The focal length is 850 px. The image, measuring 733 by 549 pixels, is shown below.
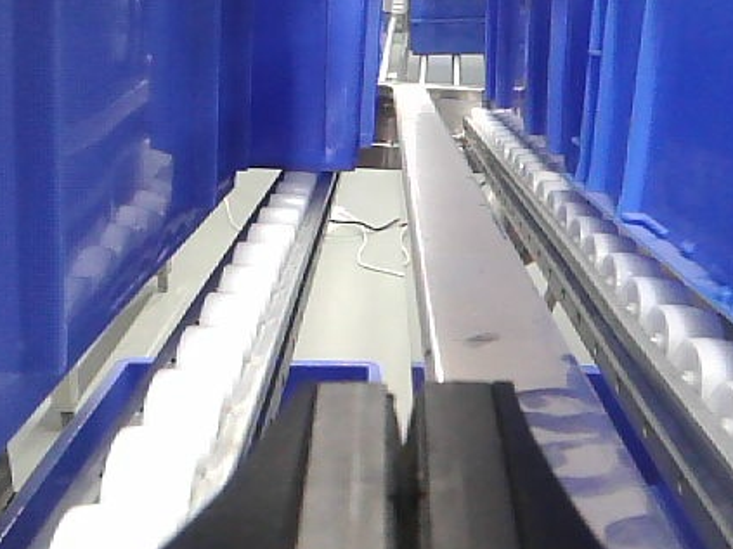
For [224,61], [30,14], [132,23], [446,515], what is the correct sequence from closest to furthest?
[446,515], [30,14], [132,23], [224,61]

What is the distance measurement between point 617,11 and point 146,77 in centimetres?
22.9

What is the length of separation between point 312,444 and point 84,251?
18.5cm

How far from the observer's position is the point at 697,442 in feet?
0.957

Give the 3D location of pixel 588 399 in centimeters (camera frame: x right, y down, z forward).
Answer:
(6.8, 3.8, 26.5)

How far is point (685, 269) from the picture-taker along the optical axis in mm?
323

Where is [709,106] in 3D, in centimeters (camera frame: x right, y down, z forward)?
(12.9, -6.3, 31.7)

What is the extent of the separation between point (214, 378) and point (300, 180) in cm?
30.0

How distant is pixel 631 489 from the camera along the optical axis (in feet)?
0.758

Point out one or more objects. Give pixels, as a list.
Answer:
- flat steel rail (461, 267)

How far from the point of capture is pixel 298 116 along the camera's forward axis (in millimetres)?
576

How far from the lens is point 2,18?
192mm

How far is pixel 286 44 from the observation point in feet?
1.788

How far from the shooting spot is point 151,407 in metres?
0.287

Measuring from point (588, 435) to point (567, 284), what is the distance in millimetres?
235

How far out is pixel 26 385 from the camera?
0.227 m

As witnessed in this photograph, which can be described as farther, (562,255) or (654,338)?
(562,255)

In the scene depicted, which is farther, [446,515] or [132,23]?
[132,23]
